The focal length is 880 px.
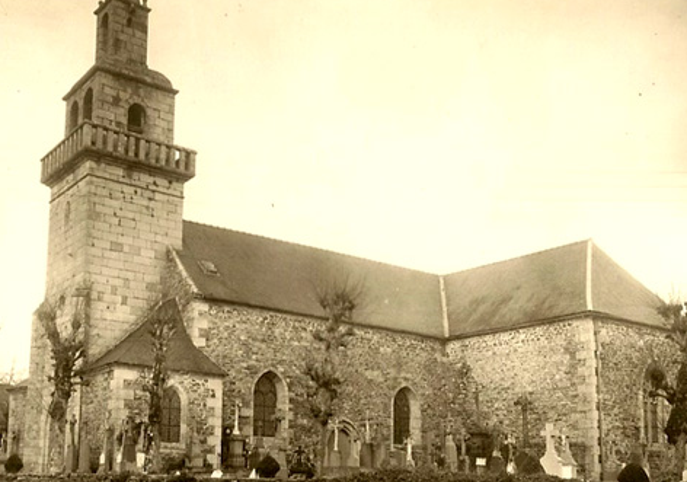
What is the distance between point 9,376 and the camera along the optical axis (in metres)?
69.4

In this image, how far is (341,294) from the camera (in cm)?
2782

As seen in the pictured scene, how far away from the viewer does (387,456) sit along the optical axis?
28637mm

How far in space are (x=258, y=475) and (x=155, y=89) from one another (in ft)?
57.1

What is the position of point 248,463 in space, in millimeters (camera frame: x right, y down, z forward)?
(-3015, 7048, 27676)

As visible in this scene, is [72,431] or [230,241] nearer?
[72,431]

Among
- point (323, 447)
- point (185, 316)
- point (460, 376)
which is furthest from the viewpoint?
point (460, 376)

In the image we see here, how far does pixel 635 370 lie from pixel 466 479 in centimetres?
1668

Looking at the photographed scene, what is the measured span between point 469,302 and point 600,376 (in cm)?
797

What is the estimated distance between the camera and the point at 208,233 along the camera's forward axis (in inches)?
1351

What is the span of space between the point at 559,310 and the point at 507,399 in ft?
13.3

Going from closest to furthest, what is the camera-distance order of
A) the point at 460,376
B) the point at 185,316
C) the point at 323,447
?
the point at 323,447, the point at 185,316, the point at 460,376

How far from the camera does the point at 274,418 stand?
3047 centimetres

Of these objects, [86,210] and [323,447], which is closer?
[323,447]

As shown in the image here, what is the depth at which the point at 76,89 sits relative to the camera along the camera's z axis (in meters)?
33.6

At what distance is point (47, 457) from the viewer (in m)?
30.0

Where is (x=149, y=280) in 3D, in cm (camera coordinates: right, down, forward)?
(-686, 140, 3129)

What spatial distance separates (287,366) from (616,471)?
1201 centimetres

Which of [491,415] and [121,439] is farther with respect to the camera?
[491,415]

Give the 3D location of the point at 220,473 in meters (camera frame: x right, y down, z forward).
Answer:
(-3.08, 5.83, 21.90)

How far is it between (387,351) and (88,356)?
37.1 ft

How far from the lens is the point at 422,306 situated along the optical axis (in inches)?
1489

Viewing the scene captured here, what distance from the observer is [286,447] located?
30029 mm
